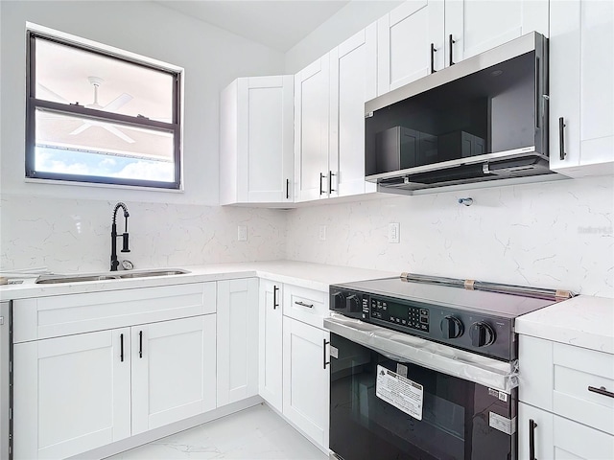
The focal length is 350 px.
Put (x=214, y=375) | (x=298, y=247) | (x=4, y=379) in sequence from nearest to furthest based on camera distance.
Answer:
(x=4, y=379) → (x=214, y=375) → (x=298, y=247)

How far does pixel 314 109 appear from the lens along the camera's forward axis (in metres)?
2.28

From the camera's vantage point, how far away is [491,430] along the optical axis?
1.04 metres

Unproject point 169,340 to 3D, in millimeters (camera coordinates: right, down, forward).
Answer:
(-767, 617, 1953)

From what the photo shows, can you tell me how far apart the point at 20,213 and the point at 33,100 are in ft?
2.28

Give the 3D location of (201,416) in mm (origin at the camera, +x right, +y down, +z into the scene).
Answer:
(-637, 1131, 2125)

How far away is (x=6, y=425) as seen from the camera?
1.50 metres

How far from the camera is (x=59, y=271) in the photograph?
2.12 m

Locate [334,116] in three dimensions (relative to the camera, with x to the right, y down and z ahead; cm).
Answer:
(16, -69, 211)

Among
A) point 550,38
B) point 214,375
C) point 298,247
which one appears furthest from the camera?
point 298,247

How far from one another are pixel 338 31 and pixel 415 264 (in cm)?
185

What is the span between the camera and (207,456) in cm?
181

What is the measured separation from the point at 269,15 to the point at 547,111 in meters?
2.19

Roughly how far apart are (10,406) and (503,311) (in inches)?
78.9

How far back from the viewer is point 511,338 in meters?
1.01

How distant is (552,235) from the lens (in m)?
1.47

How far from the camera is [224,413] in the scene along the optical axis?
2.21 m

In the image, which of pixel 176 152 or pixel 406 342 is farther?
pixel 176 152

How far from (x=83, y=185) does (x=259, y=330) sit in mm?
1444

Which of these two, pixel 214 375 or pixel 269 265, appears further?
pixel 269 265

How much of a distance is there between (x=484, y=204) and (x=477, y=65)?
0.66 metres

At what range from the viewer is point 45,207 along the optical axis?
208cm

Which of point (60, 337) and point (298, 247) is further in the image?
point (298, 247)
